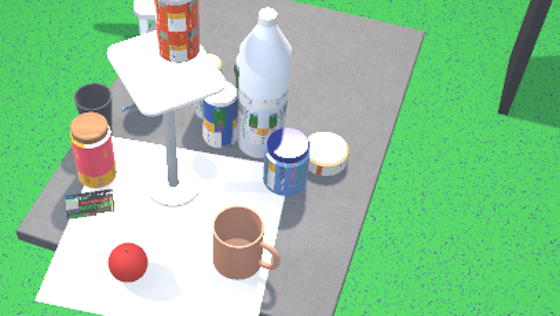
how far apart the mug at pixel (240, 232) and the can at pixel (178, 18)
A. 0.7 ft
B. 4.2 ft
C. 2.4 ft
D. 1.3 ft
D.
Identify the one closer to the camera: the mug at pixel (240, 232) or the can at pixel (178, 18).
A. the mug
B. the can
B.
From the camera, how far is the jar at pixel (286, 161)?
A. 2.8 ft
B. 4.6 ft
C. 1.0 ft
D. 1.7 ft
B.
